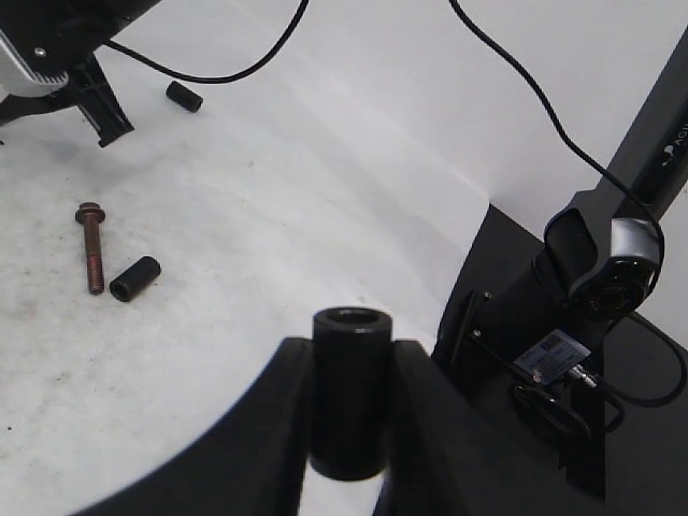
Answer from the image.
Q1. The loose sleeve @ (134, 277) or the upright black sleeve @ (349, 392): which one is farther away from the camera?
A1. the loose sleeve

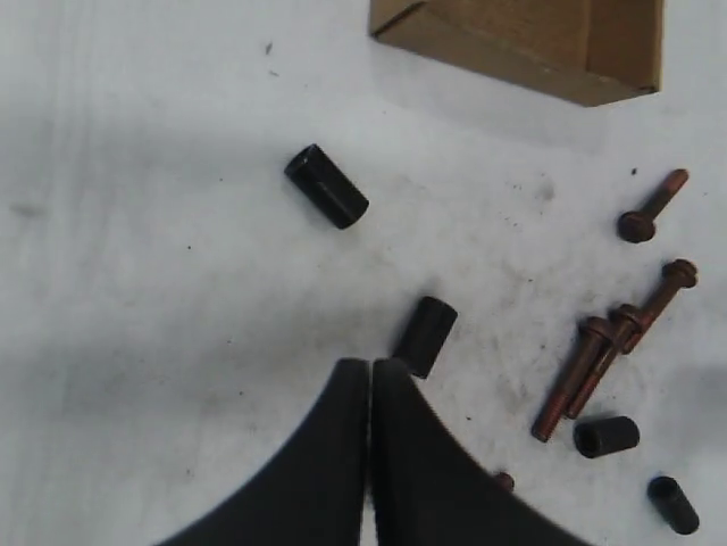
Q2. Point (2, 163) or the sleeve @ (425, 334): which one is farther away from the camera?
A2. the sleeve @ (425, 334)

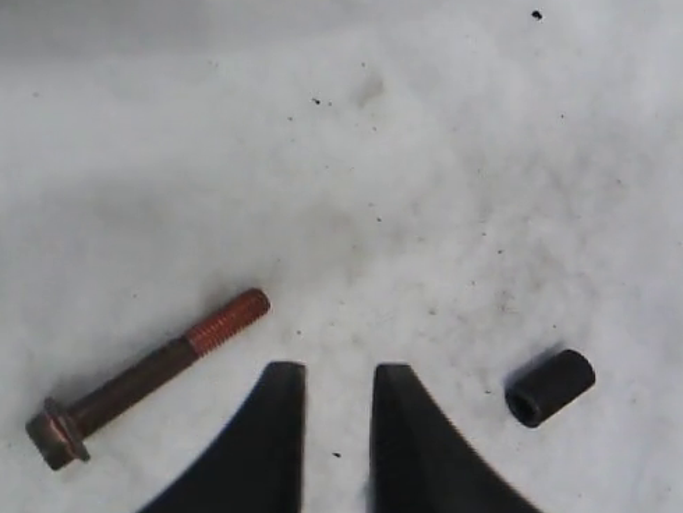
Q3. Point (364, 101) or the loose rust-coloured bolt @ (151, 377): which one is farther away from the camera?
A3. point (364, 101)

